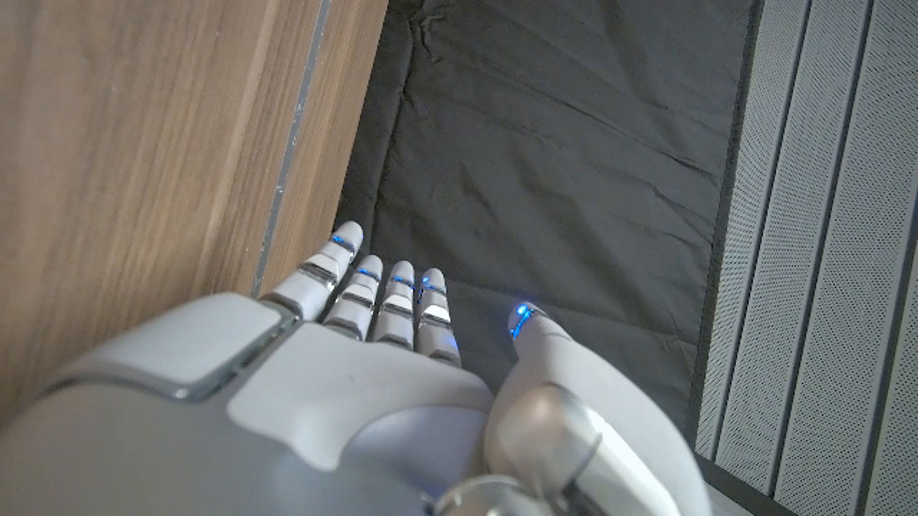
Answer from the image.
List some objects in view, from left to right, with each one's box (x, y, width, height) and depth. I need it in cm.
- black fabric sheet: [337, 0, 415, 427]; 63.0 cm
- gray perforated metal panel: [696, 0, 112, 459]; 123.3 cm
- gray perforated metal panel: [716, 0, 152, 493]; 113.8 cm

